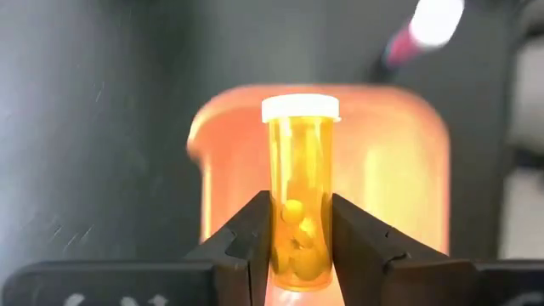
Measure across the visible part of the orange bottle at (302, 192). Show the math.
Physical size ≈ 2.1 cm
Endpoints: (269, 192), (331, 192)
Size in the image = 331 − 269 = 62 px
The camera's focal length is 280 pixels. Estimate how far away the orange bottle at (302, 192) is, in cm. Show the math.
Distance from the camera = focal length × physical size / size in the image = 280 × 2.1 / 62 = 9.5 cm
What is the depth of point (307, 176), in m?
0.089
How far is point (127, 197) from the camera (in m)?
0.233
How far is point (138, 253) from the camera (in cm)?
23.2
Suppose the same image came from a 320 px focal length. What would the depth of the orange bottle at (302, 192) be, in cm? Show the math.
Distance from the camera = focal length × physical size / size in the image = 320 × 2.1 / 62 = 10.8 cm
